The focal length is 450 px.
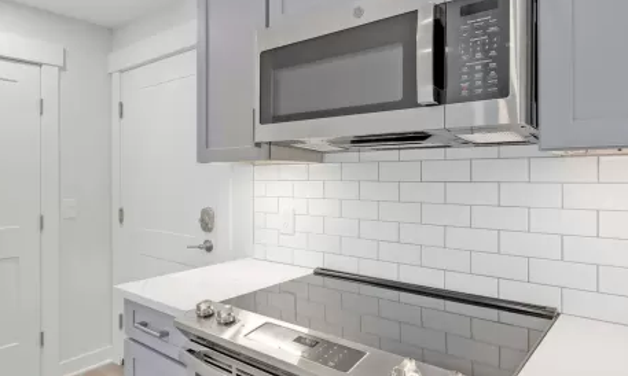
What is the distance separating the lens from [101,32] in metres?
2.97

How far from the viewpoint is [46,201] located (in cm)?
268

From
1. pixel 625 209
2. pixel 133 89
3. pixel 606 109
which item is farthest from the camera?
pixel 133 89

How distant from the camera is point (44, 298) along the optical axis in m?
2.70

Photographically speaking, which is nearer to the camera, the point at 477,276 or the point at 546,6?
the point at 546,6

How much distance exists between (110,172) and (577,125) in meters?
2.85

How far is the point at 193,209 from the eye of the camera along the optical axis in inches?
98.9

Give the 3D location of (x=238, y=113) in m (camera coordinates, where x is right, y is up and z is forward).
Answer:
(-0.30, 0.29, 1.70)

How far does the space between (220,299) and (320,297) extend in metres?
0.35

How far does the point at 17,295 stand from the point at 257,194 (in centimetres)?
174

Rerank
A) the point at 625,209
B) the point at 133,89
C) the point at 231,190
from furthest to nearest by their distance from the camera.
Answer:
the point at 133,89, the point at 231,190, the point at 625,209

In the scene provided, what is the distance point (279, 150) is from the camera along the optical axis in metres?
1.68

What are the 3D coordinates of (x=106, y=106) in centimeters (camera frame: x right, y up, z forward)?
(-149, 59, 301)

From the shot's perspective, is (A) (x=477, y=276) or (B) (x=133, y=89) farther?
(B) (x=133, y=89)

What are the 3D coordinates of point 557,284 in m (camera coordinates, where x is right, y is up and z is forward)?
(0.72, -0.29, 1.45)

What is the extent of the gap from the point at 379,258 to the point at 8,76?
2.42 meters

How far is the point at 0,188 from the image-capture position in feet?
8.11

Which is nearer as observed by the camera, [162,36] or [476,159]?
[476,159]

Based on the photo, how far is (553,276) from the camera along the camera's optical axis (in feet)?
4.77

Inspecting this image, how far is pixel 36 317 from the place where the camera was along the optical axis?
2663 mm

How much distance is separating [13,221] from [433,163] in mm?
2455

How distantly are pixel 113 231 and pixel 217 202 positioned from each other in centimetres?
120

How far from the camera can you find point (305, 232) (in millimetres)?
1998
